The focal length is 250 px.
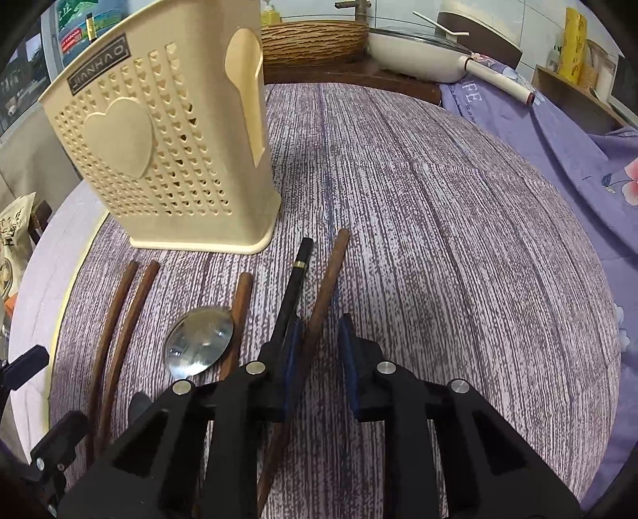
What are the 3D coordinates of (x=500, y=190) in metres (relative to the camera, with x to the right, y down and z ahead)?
(0.189, -0.070, 0.197)

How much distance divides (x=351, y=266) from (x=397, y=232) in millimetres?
45

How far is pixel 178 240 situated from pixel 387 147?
21.7cm

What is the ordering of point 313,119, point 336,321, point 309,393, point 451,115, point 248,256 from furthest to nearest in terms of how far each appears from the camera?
point 451,115
point 313,119
point 248,256
point 336,321
point 309,393

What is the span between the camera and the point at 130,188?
0.383 ft

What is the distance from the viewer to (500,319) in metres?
0.123

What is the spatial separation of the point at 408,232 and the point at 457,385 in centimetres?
12.0

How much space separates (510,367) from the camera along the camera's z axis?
0.104m

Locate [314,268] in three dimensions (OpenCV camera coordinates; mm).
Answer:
(-2, 7, 151)

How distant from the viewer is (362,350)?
0.296ft

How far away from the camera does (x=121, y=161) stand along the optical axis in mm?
96

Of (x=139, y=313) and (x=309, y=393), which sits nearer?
(x=309, y=393)

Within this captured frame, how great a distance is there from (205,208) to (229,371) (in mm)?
91

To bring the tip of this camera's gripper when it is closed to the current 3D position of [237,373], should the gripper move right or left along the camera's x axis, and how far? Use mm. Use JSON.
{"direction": "left", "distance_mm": 29}

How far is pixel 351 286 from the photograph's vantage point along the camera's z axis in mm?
143

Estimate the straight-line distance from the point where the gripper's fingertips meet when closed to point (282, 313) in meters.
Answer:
0.022

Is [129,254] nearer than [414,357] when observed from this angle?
No

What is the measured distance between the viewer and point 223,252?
0.528 feet

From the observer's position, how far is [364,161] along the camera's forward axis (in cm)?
21.5

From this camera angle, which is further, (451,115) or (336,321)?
(451,115)

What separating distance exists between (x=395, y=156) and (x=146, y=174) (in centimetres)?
21.7

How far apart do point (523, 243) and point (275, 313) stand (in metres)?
0.206

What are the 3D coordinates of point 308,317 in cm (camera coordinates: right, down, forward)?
(-0.6, 3.3, 13.3)

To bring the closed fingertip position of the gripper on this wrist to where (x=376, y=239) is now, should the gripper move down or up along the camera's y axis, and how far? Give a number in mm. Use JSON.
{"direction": "up", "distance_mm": 48}

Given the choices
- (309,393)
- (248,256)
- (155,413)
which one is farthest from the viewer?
(248,256)

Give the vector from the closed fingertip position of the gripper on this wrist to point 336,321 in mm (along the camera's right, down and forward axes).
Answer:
(9, -1, 2)

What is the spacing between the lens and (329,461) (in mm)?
87
